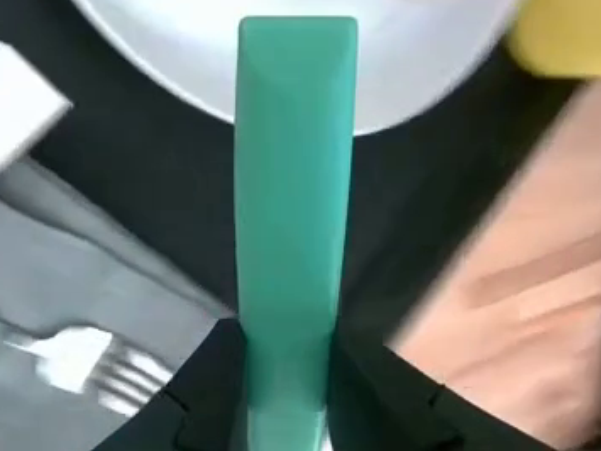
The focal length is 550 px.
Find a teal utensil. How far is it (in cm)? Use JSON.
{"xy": [298, 51], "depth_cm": 7.1}
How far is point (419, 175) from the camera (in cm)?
31.3
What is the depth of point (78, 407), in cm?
24.5
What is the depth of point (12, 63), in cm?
19.4
